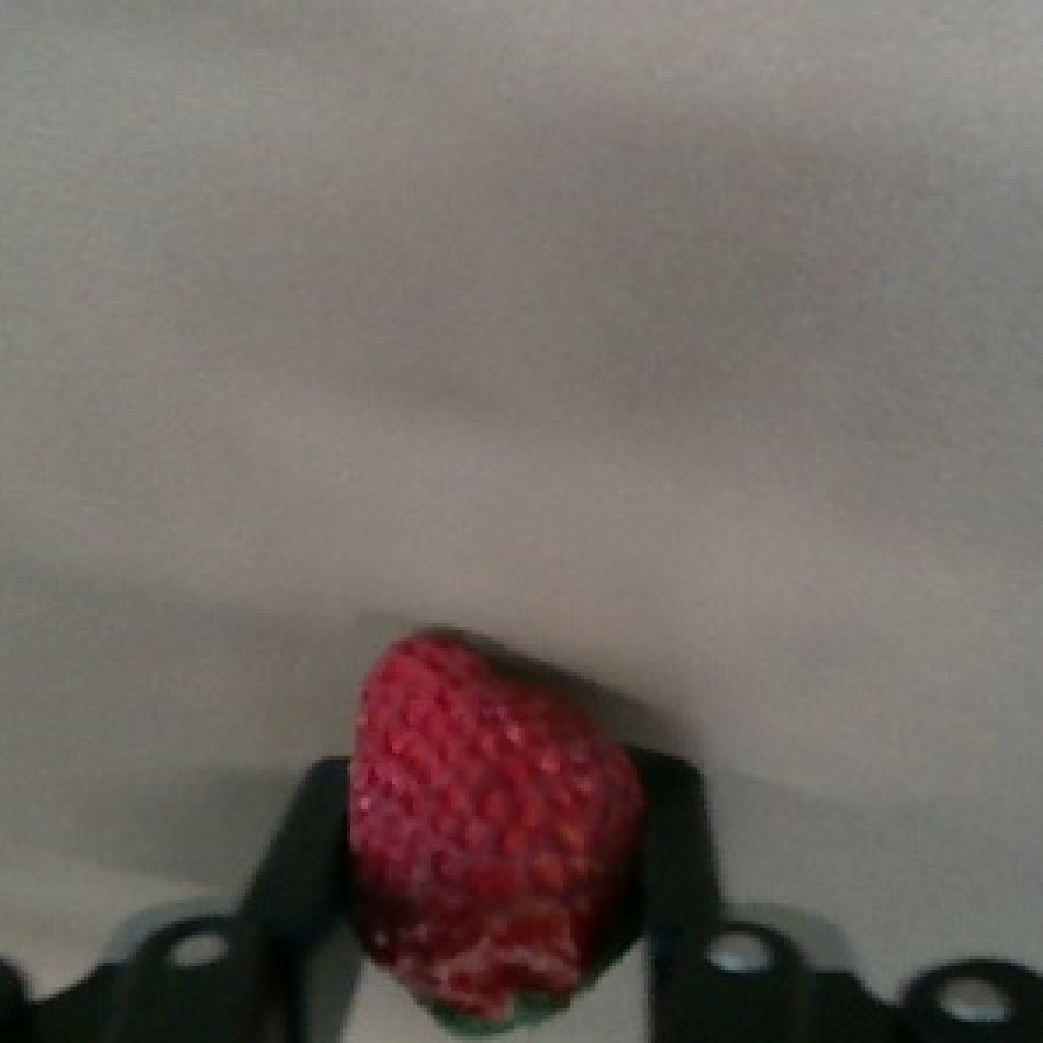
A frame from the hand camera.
What gripper opening do I need for the strawberry (cm)? -> approximately 2.9 cm
